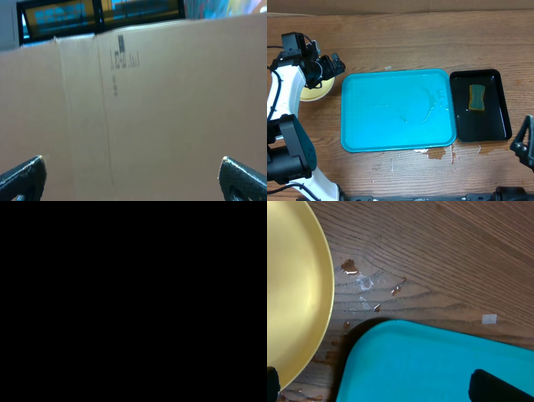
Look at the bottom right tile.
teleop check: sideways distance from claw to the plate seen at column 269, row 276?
My estimate is 8.4 centimetres to the left.
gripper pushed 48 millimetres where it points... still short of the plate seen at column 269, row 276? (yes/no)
Yes.
